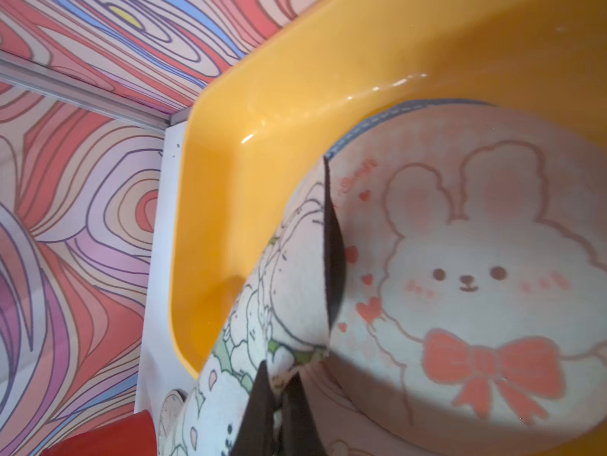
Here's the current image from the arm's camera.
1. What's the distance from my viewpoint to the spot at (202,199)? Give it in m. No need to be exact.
~0.28 m
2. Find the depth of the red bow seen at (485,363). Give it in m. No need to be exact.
~0.13 m
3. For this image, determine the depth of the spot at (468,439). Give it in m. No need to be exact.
~0.13 m
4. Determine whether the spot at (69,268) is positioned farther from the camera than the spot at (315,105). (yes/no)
yes
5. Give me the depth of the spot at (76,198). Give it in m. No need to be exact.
~0.46 m
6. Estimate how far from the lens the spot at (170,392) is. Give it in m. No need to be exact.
~0.39 m
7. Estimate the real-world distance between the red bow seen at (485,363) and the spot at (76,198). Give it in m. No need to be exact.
~0.63 m
